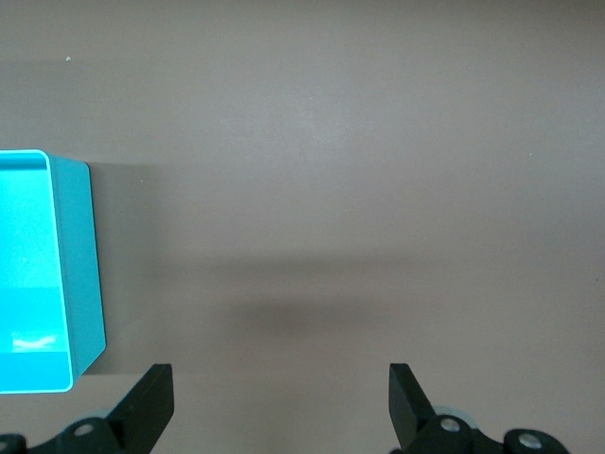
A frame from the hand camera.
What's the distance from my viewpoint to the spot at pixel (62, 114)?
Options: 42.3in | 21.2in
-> 21.2in
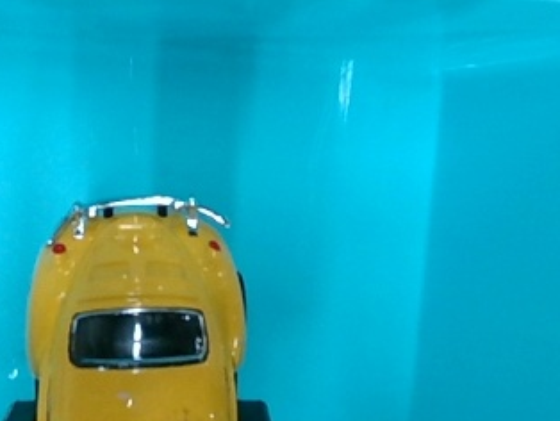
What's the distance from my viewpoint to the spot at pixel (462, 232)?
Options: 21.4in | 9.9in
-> 9.9in
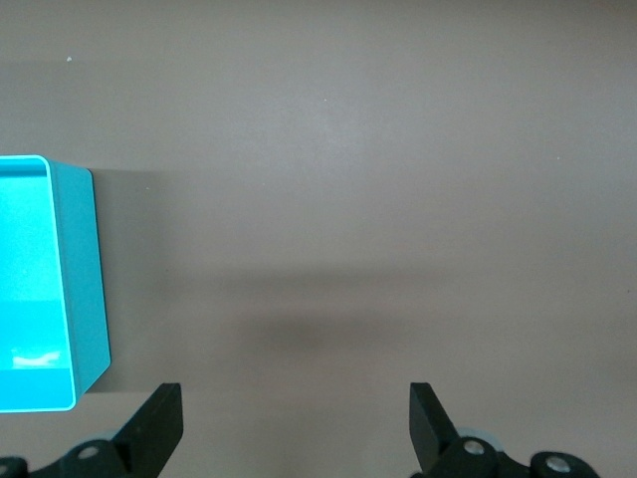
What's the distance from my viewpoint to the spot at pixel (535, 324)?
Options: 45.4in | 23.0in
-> 23.0in
